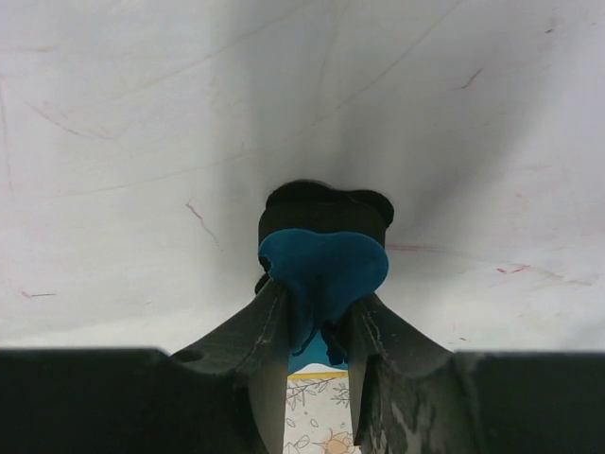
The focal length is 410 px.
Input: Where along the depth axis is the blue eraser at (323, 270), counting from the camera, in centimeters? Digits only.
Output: 11.4
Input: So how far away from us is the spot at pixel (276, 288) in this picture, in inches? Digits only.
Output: 4.8
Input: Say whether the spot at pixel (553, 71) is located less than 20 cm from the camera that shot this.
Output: yes
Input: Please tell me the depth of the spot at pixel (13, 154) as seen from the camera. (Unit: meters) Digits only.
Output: 0.124
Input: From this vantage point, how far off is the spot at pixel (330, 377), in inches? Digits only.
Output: 10.3
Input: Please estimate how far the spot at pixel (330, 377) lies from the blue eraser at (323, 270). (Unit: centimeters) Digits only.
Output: 17.2
